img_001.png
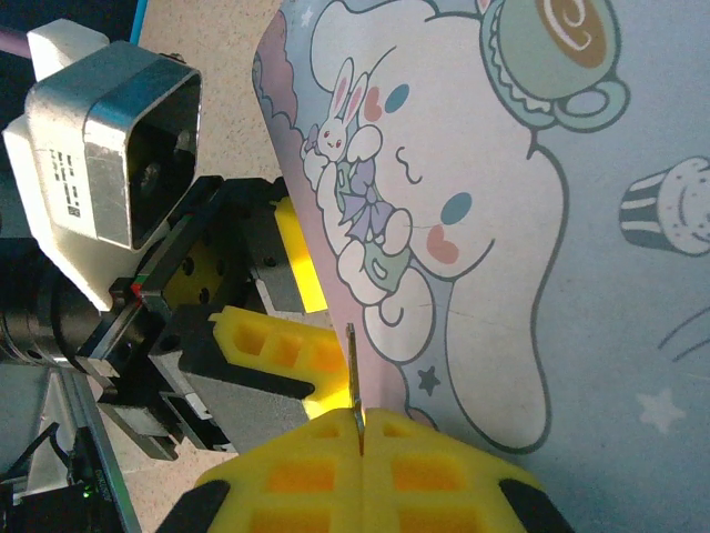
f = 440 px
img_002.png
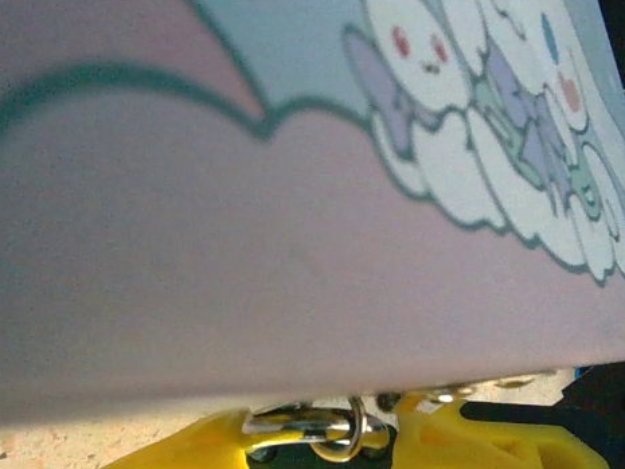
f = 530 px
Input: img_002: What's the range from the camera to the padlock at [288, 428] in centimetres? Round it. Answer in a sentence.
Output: The padlock at [288, 428] is at a depth of 8 centimetres.
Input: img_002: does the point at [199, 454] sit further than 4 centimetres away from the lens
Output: Yes
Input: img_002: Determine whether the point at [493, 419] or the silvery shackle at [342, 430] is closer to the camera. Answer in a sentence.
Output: The nearer to the camera, of the point at [493, 419] and the silvery shackle at [342, 430], is the silvery shackle at [342, 430].
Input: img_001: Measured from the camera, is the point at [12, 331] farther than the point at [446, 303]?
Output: Yes
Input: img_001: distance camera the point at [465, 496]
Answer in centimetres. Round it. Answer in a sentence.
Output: The range from the camera to the point at [465, 496] is 6 centimetres.
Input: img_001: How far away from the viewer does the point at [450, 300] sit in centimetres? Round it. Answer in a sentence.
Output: Relative to the camera, the point at [450, 300] sits at a depth of 9 centimetres.
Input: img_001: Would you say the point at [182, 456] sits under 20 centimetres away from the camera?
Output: No
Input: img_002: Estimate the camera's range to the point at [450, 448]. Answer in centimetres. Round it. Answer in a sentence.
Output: The point at [450, 448] appears at a camera distance of 7 centimetres.
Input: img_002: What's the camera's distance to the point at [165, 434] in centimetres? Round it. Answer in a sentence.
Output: The camera's distance to the point at [165, 434] comes out to 14 centimetres.
